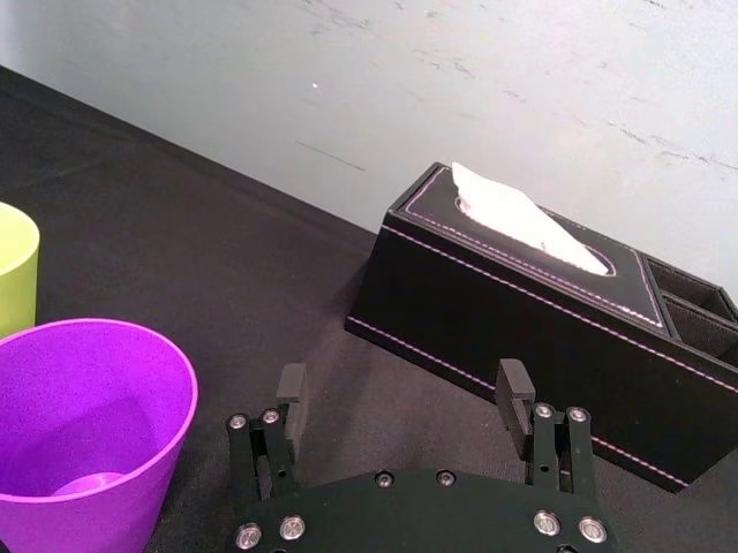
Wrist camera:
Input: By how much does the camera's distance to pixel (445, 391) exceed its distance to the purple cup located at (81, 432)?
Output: 125 millimetres
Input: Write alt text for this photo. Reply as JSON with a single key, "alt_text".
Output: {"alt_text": "An open robot gripper above a black surface, with a purple cup, part of a yellow-green cup and a black tissue box with light stitching."}
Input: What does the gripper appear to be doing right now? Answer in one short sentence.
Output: The gripper is open and empty over the table, perhaps about to pick something up.
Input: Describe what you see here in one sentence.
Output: A dark two-fingered gripper reaches over a black-covered surface where a purple cup and a partly visible yellow-green one sit to the left and a black stitched tissue box sits to the right, in front of a scuffed pale grey wall.
